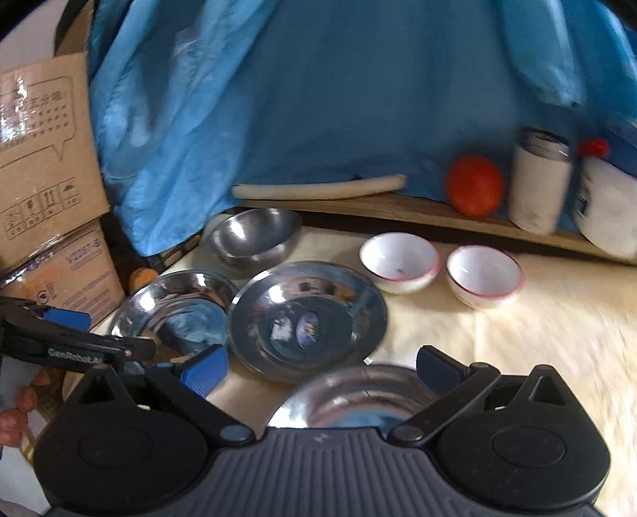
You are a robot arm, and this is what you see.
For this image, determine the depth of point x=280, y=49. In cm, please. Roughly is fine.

29 centimetres

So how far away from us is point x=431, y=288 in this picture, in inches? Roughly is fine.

12 inches

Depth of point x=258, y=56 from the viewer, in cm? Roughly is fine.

28 centimetres

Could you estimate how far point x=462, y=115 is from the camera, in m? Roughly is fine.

0.27 metres

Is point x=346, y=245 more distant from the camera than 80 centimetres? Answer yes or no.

no

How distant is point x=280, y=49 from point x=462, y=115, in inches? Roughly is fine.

9 inches

